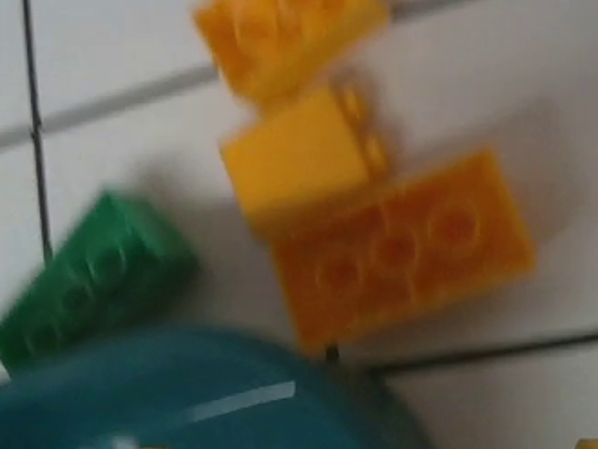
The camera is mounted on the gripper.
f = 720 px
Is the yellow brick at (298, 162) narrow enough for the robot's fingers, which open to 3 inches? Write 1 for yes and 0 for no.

1

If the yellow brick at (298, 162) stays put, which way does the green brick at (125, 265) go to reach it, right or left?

right

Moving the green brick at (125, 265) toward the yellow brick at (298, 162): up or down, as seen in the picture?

up

